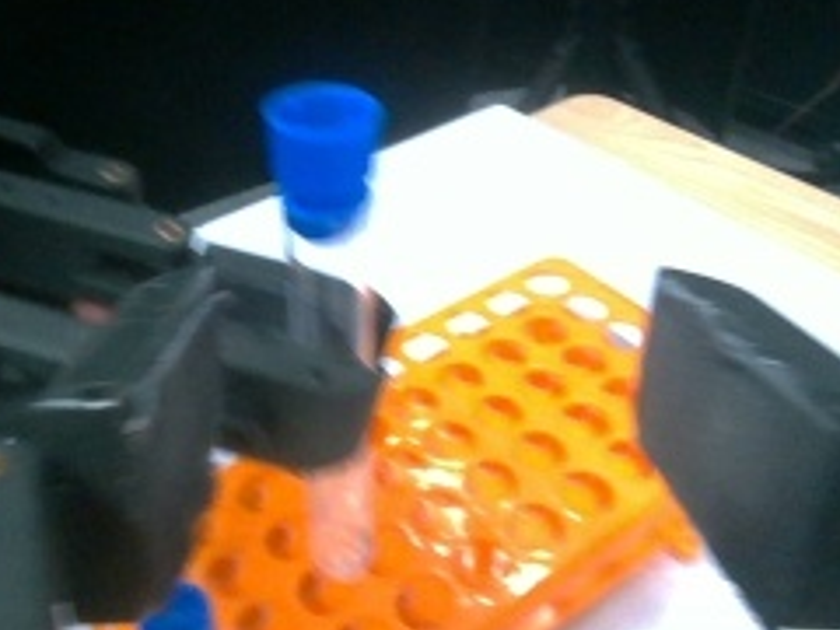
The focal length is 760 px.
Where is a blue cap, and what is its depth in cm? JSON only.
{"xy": [323, 117], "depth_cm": 11.2}
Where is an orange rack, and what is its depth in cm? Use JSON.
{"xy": [530, 512], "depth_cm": 25.4}
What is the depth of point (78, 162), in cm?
16.5
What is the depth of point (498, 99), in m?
1.57
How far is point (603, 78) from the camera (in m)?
1.55
